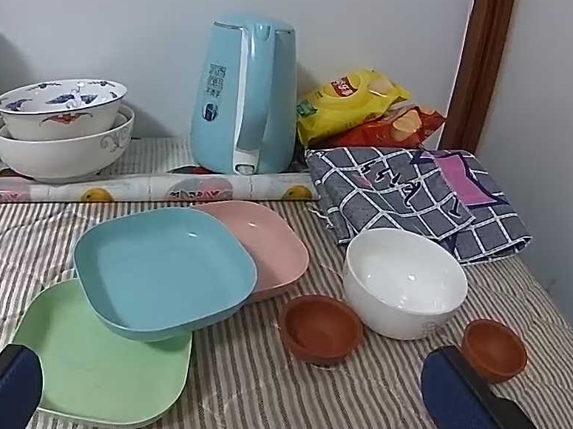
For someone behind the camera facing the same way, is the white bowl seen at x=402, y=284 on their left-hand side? no
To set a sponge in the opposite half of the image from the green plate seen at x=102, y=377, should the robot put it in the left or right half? right
